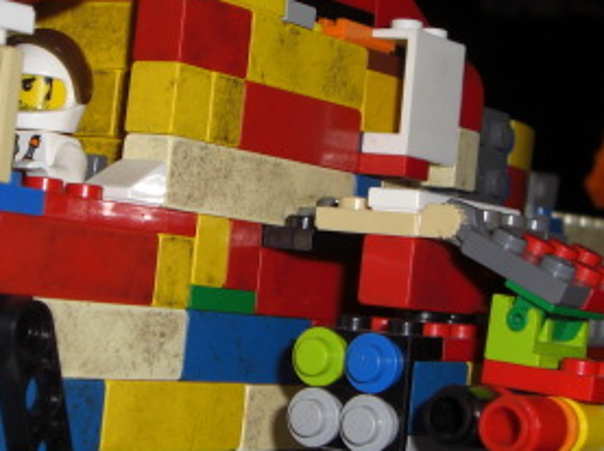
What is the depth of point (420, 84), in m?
0.290
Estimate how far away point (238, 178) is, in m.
0.268
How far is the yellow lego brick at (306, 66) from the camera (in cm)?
27.9
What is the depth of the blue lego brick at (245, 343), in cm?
27.1
